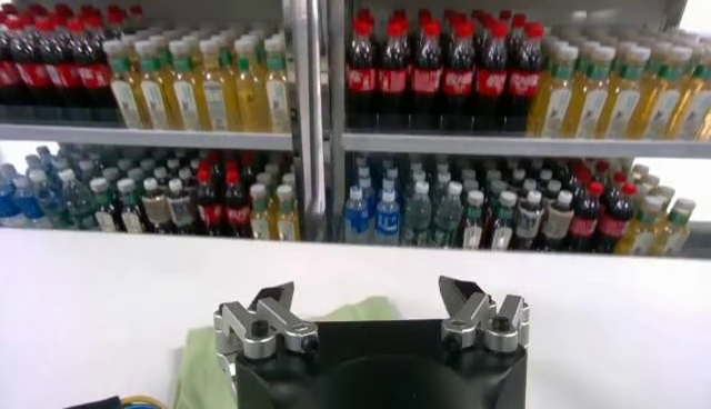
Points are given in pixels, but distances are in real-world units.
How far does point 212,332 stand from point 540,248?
89.9 cm

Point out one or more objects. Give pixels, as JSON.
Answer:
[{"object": "green cloth", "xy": [212, 361]}]

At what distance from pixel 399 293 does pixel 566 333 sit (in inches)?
5.03

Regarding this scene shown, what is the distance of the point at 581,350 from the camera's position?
0.856 ft

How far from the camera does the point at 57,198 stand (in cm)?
98.5

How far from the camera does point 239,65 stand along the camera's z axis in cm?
81.5

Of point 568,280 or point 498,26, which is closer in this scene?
point 568,280

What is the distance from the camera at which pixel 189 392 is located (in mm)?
231

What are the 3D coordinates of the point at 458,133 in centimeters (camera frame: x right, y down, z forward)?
(22.5, -17.0, 84.0)

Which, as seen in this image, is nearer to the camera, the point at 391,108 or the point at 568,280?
the point at 568,280

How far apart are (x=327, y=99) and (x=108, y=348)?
0.61 metres

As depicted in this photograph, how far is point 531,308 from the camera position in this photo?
29.5 centimetres

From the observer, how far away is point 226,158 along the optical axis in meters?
1.03

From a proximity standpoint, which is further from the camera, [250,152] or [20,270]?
[250,152]

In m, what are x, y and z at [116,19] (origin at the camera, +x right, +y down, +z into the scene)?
(-0.596, -0.462, 0.891)

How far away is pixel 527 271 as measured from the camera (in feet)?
1.09

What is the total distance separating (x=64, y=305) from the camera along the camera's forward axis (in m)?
0.29

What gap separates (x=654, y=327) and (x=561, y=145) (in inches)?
24.74
